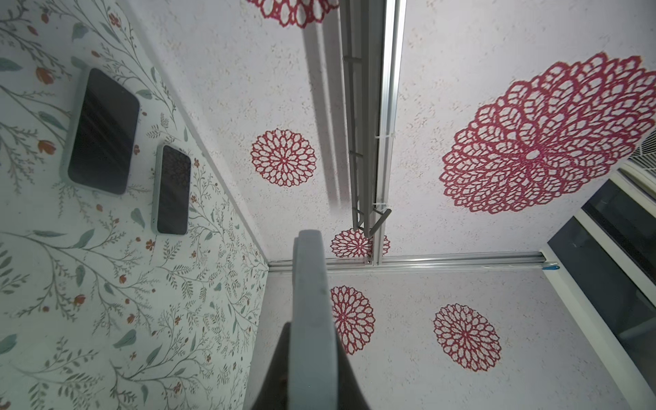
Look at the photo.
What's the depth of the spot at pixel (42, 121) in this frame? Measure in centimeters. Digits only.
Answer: 25.0
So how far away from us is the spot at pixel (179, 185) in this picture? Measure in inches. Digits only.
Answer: 17.1
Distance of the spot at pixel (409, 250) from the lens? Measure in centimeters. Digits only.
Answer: 82.3
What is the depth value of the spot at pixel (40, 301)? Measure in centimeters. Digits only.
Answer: 23.8
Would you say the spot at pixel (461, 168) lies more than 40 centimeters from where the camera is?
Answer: Yes.
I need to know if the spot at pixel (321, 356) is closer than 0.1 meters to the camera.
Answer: Yes.
